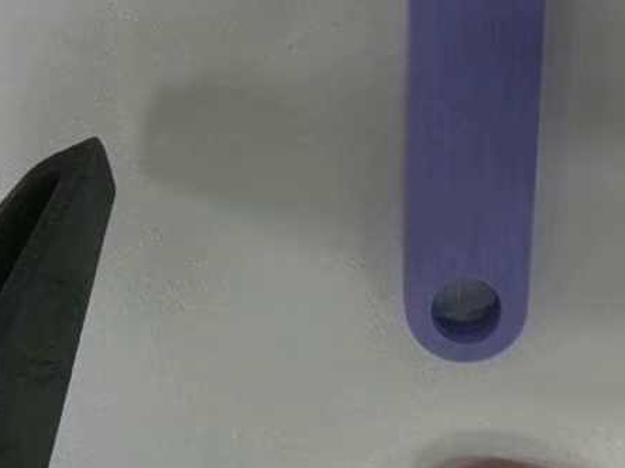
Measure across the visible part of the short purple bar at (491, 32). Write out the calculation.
Real span ≈ 1.8 cm
Edge pixels: (407, 30), (543, 34)
Span in pixels = √((543 - 407)² + (34 - 30)²) = 136 px
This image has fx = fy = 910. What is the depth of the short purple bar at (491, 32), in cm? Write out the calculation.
Depth = focal length × real span / span in pixels = 910 × 1.8 / 136 = 12.0 cm
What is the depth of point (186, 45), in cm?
12.8
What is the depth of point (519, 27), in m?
0.12
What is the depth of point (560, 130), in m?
0.13
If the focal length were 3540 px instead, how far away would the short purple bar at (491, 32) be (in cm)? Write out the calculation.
Depth = focal length × real span / span in pixels = 3540 × 1.8 / 136 = 46.9 cm
